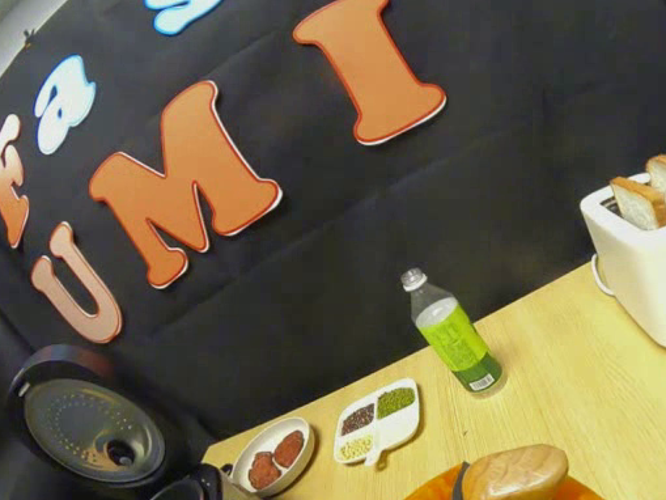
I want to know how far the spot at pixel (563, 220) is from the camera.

about 65.8 centimeters

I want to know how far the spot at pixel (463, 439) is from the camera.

about 45.4 centimeters

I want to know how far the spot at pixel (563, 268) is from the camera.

about 68.5 centimeters

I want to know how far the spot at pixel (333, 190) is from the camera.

about 72.6 centimeters

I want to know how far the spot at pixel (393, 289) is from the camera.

about 76.4 centimeters

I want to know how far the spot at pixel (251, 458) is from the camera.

about 73.9 centimeters

